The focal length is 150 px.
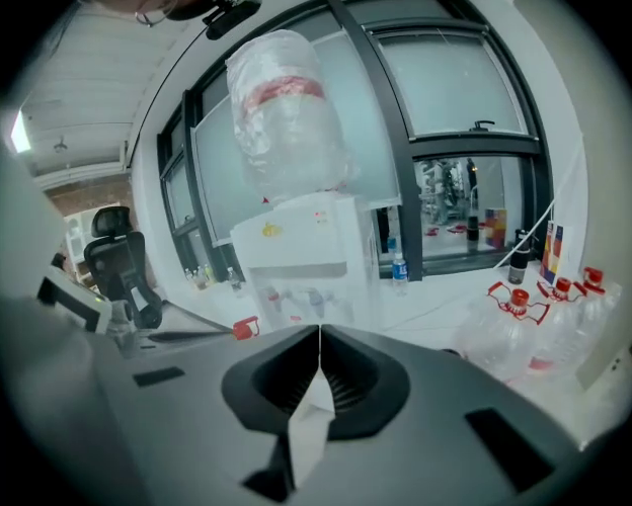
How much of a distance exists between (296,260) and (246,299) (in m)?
0.840

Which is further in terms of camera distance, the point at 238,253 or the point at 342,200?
the point at 238,253

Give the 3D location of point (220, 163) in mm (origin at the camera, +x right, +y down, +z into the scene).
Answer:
(-787, -730, 1037)

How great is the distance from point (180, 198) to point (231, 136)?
1.091m

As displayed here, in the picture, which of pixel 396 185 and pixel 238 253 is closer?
pixel 238 253

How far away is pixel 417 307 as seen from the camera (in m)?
0.544

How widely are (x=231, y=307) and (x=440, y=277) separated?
1224mm

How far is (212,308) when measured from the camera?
962 millimetres

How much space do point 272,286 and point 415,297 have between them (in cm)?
60.4

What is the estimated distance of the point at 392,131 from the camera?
20.99 inches

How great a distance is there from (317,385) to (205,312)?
978 mm

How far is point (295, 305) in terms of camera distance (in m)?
0.360

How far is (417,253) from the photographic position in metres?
0.669

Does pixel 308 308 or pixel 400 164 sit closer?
pixel 308 308

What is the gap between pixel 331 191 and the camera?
314 mm

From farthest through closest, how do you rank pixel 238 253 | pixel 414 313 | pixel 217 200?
1. pixel 217 200
2. pixel 414 313
3. pixel 238 253

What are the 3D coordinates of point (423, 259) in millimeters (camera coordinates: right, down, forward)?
(621, 40, 777)

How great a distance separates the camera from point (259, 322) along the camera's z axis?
0.549 meters

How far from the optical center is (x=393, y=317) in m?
0.548

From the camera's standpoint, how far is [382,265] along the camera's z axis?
0.869 metres

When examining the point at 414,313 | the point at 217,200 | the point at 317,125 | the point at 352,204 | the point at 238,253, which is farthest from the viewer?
the point at 217,200

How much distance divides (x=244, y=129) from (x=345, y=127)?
0.633 m

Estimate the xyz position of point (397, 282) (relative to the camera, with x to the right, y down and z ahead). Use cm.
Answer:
(35.6, 13.2, 61.9)
